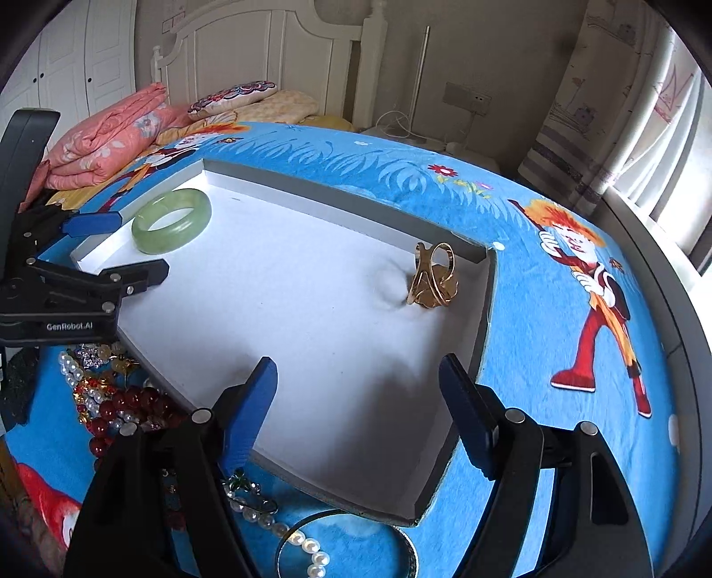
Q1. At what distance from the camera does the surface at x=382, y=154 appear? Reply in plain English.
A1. 0.340 meters, roughly.

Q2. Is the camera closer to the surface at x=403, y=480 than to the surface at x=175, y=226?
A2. Yep

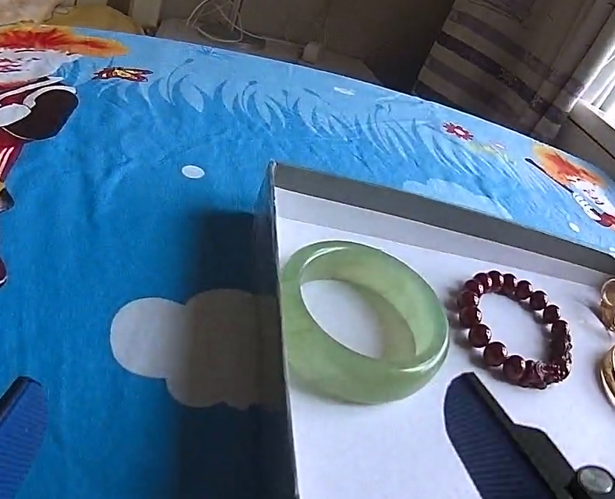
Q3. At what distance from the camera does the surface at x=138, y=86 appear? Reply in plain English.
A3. 0.325 meters, roughly.

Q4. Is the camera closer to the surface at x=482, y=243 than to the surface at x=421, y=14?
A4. Yep

